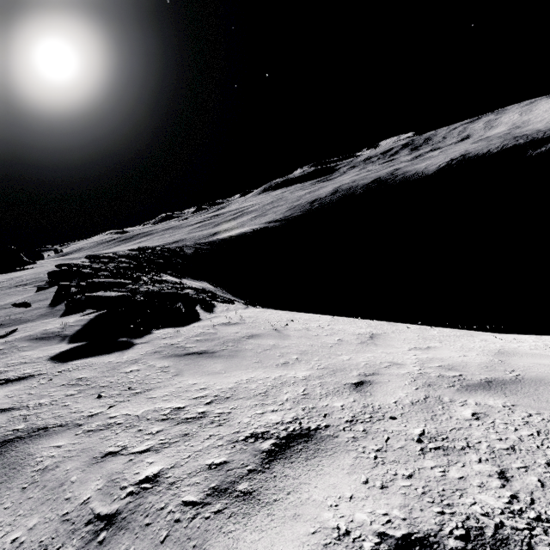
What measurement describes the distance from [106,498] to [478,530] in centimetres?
183

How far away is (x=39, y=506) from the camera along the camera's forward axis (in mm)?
1564

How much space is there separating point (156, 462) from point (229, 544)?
0.83m

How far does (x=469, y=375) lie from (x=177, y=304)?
801cm

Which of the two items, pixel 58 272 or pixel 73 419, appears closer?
pixel 73 419

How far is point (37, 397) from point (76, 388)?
371 mm

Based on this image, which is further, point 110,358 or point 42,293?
point 42,293

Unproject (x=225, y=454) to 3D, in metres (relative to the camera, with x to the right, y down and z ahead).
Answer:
(-0.33, 1.21, 1.85)

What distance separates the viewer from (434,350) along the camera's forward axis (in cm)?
484

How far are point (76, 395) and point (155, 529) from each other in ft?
8.76

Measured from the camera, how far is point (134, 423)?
95.1 inches

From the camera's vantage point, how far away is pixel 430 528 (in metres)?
1.19

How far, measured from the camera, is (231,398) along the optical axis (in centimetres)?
292

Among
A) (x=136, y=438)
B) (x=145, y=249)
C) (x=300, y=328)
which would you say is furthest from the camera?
(x=145, y=249)

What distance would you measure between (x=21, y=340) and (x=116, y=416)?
5581mm

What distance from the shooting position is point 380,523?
1226mm

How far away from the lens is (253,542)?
3.84 feet

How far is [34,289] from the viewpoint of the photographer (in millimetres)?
13133

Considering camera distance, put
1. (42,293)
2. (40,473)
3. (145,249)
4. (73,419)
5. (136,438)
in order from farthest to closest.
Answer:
1. (145,249)
2. (42,293)
3. (73,419)
4. (136,438)
5. (40,473)

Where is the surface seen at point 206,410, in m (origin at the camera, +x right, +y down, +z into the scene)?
(-0.65, 1.29, 2.63)

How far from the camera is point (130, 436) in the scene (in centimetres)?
216

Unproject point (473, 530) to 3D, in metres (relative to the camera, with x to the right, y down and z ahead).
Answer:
(0.84, 1.08, 1.17)

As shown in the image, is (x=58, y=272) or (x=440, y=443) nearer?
(x=440, y=443)
